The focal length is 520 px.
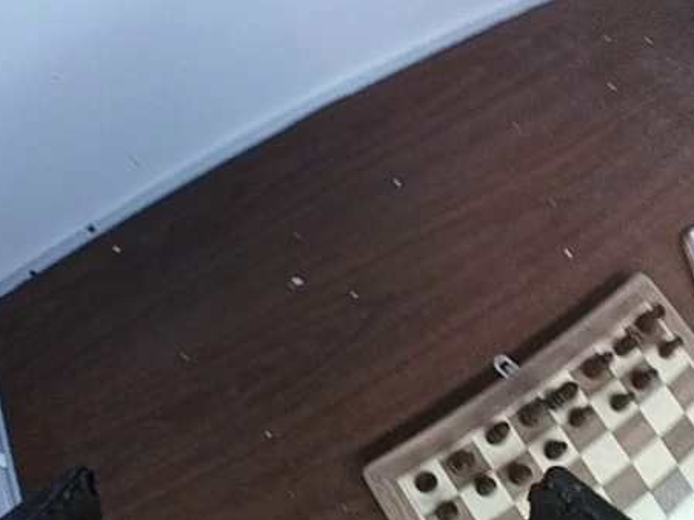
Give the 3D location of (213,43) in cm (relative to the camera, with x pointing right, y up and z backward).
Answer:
(-13.0, 21.2, -46.7)

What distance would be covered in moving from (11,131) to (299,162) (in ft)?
0.984

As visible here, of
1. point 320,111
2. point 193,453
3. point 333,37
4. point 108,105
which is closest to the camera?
point 193,453

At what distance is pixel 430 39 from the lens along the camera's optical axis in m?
0.592

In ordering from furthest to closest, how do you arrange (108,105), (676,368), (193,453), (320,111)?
(320,111), (108,105), (193,453), (676,368)

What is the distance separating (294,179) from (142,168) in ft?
0.581

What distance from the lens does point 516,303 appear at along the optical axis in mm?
437

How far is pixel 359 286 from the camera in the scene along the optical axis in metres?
0.467

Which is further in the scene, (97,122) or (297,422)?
(97,122)

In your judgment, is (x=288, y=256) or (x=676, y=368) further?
(x=288, y=256)

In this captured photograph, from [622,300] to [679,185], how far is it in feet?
0.539

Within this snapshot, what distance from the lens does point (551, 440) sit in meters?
0.357

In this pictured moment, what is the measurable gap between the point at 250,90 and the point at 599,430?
472 millimetres

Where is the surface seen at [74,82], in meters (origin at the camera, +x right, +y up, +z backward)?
(-0.254, 0.166, -0.420)

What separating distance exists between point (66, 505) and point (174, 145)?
0.516m

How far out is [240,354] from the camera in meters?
0.457

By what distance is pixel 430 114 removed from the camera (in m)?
0.539

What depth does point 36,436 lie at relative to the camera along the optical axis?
449 mm

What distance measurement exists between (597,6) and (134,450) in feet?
2.453

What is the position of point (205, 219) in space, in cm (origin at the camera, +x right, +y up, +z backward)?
(-14.8, 4.2, -52.8)

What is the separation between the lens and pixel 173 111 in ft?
1.663

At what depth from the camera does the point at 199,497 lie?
1.326 ft

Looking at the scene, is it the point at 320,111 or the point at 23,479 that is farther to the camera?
the point at 320,111
